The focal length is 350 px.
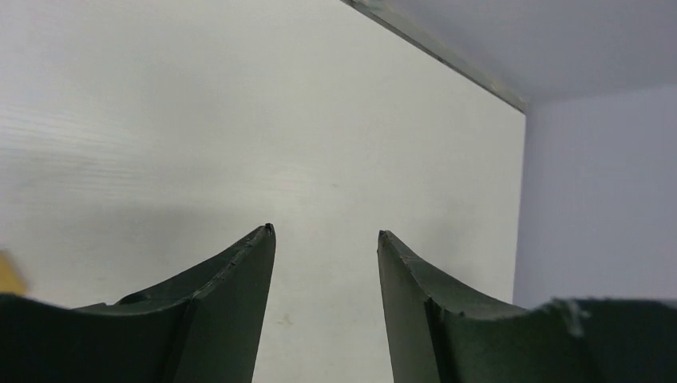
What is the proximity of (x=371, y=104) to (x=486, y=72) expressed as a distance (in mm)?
320

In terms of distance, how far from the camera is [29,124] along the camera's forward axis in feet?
0.709

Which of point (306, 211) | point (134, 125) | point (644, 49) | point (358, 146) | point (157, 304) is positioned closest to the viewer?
point (157, 304)

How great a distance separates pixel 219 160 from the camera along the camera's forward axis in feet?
0.983

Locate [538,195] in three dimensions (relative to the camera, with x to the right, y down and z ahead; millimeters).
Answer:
(449, -2, 763)

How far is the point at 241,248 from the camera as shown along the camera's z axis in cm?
11.6

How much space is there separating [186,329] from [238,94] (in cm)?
27.6

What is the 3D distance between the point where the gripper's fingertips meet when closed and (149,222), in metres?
0.180

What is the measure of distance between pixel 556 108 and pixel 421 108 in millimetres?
444

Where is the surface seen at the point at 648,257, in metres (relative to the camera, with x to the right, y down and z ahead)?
(0.567, 0.112, 0.620)

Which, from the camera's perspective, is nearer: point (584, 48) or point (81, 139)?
point (81, 139)

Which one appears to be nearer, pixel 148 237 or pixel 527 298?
pixel 148 237

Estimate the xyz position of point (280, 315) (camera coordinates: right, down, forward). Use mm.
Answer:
(-56, 121, 348)

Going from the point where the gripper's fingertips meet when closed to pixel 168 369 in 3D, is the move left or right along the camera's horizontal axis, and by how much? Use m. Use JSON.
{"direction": "left", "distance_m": 0.025}

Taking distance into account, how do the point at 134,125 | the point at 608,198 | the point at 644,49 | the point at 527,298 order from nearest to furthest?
the point at 134,125, the point at 644,49, the point at 608,198, the point at 527,298

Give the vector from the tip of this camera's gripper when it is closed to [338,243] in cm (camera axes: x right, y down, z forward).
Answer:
(0.8, 3.8, 24.7)

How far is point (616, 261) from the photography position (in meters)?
0.654

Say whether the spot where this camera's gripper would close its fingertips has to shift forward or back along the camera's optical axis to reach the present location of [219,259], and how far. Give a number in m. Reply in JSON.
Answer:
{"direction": "back", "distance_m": 0.045}

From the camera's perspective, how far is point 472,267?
613mm

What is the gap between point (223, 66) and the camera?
299 mm

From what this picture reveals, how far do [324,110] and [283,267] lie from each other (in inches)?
6.78

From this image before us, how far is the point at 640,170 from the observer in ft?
2.092

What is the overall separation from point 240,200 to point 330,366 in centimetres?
22.2

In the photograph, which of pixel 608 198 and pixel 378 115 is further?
pixel 608 198

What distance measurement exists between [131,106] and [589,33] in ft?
1.861

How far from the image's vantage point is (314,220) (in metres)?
0.371

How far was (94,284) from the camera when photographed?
242mm
